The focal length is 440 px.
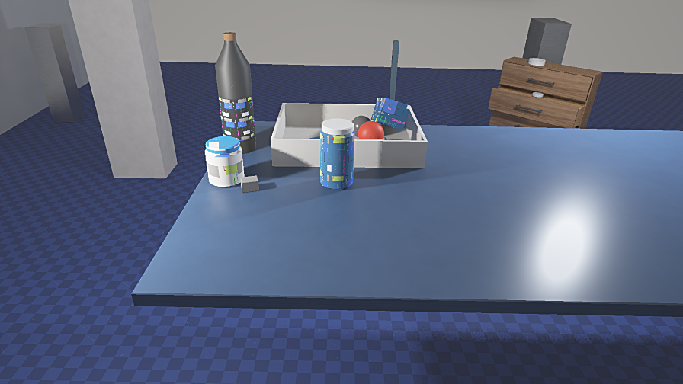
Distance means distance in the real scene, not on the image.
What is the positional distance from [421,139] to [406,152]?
62 millimetres

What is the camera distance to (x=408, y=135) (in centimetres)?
135.6

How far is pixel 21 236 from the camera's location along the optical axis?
2.229m

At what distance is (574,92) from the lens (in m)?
2.536

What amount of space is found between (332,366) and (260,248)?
91.4 cm

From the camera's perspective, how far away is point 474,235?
89.0 centimetres

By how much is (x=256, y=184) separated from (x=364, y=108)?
0.512 metres

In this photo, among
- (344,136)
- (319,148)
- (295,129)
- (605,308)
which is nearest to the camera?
(605,308)

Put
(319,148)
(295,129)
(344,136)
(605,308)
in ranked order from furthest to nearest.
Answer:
(295,129) > (319,148) > (344,136) > (605,308)

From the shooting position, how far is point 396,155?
1.141 metres

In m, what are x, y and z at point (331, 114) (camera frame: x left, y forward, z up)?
(0.033, 1.390, 0.244)

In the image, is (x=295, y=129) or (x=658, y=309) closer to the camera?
(x=658, y=309)

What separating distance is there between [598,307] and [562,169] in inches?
20.97

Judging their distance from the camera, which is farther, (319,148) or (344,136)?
(319,148)

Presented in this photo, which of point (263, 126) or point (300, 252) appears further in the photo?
point (263, 126)

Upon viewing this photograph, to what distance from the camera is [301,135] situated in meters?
1.336

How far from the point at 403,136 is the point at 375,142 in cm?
25.3

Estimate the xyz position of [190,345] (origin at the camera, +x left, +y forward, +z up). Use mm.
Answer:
(567, 1648, -576)

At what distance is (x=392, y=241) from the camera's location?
868 millimetres

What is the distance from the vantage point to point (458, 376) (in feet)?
5.108

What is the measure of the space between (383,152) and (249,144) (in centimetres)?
37.1

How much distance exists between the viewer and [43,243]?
218.3cm

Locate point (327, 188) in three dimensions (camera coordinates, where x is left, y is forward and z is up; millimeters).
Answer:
(34, 1051, 8)
